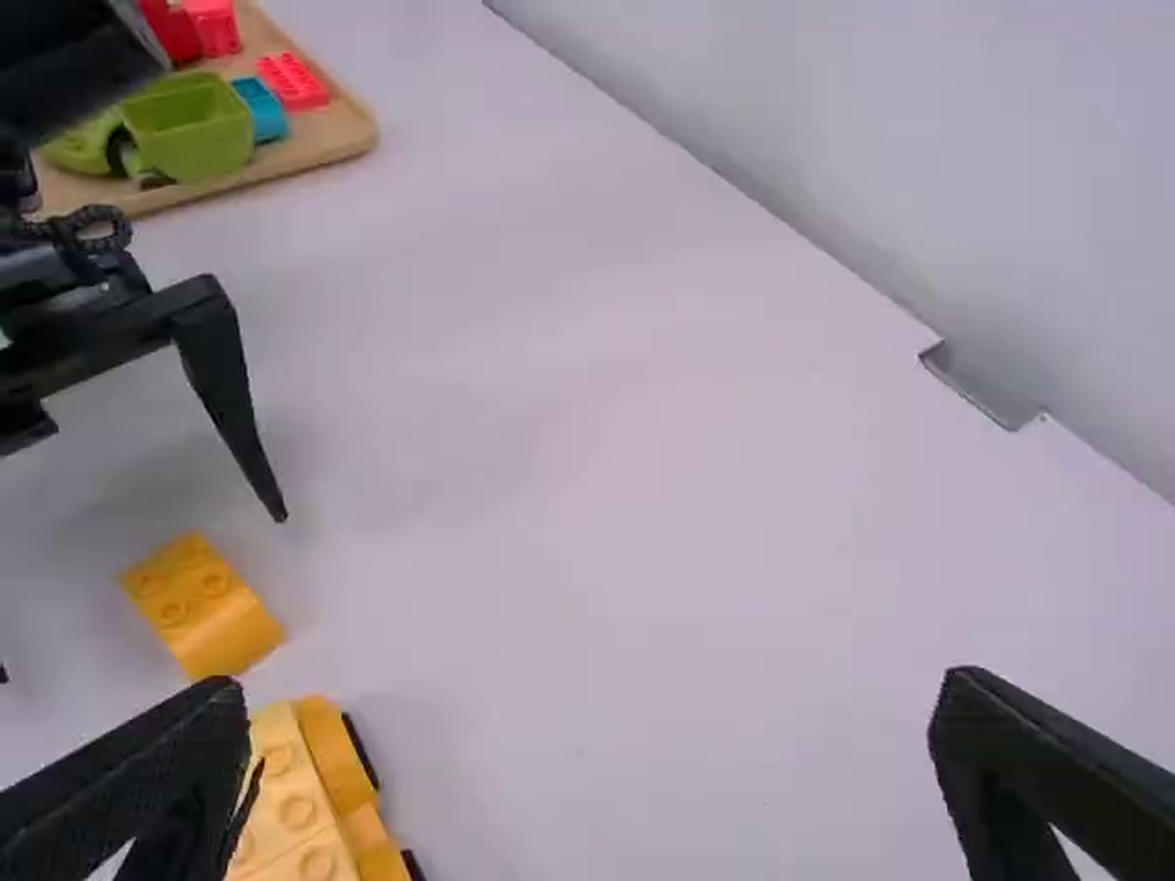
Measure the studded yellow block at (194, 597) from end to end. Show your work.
Real size ≈ 5.4 cm
Edge pixels: (159, 551), (247, 667)
Size in the image = √((247 - 159)² + (667 - 551)²) = 146 px
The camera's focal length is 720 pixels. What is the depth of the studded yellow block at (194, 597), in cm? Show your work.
Distance = focal length · real size / size in the image = 720 · 5.4 / 146 = 26.6 cm
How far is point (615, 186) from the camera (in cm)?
48.7
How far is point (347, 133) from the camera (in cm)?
49.6
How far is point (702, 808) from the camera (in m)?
0.24
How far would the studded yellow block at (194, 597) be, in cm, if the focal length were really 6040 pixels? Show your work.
Distance = focal length · real size / size in the image = 6040 · 5.4 / 146 = 223.4 cm
